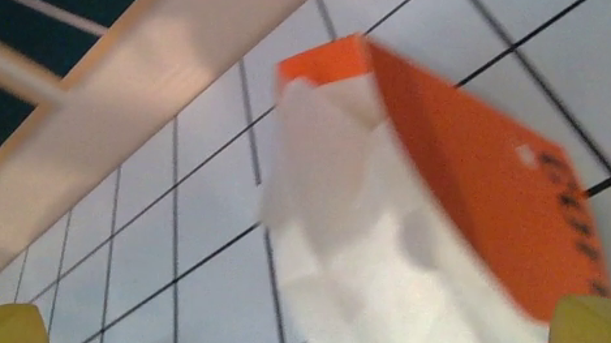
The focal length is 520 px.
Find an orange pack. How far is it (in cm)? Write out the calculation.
Position in the image: (506, 183)
Edges: (337, 41), (610, 291)
Apparent size = sqrt((610 - 337)^2 + (291 - 41)^2) = 370 px
True size: about 14.1 cm
Distance = focal length * true size / apparent size = 520 * 14.1 / 370 = 19.8 cm
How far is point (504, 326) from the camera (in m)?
0.141
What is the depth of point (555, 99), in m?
0.263
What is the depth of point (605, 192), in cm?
22.5
